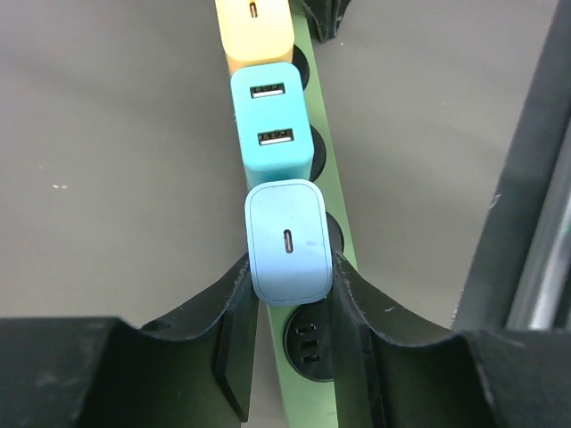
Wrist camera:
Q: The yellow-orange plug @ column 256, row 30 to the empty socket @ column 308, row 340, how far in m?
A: 0.134m
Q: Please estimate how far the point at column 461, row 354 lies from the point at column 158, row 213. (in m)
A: 0.192m
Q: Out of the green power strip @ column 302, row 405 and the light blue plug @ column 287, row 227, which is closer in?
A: the light blue plug
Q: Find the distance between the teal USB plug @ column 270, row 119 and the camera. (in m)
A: 0.126m
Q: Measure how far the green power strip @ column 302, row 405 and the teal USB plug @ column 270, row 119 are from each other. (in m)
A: 0.132m
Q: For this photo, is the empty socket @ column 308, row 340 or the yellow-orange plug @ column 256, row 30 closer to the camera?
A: the yellow-orange plug
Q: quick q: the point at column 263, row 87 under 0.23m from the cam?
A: yep
